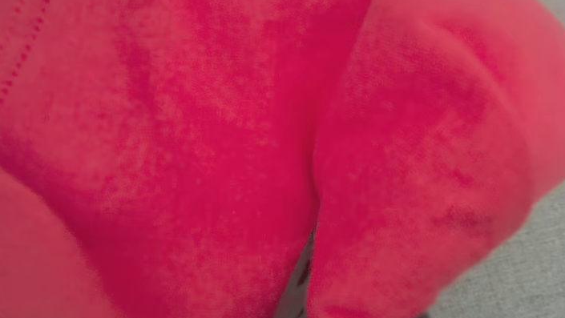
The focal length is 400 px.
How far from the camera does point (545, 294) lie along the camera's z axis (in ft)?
0.396

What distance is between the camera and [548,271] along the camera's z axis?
12.3cm

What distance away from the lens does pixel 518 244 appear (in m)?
0.127

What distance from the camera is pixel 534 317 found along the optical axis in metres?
0.118
